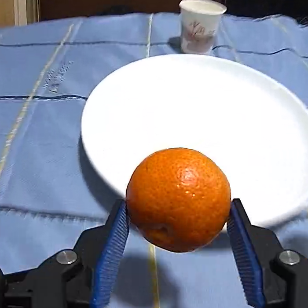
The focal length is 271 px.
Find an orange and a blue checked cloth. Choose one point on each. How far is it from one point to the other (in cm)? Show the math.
Orange: pixel (178, 199), depth ≈ 9.9 cm
Blue checked cloth: pixel (4, 135), depth ≈ 26.6 cm
Difference in the image plane ≈ 20.0 cm
Depth difference = 26.6 - 9.9 = 16.7 cm
Total distance = sqrt(difference in the image plane^2 + depth difference^2) = sqrt(20.0^2 + 16.7^2) = 26.1 cm
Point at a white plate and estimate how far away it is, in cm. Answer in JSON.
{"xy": [224, 96], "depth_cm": 34.3}
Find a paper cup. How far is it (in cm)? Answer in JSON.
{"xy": [200, 25], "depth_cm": 38.9}
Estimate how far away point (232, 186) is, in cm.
24.8
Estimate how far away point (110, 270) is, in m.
0.083
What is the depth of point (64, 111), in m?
0.306
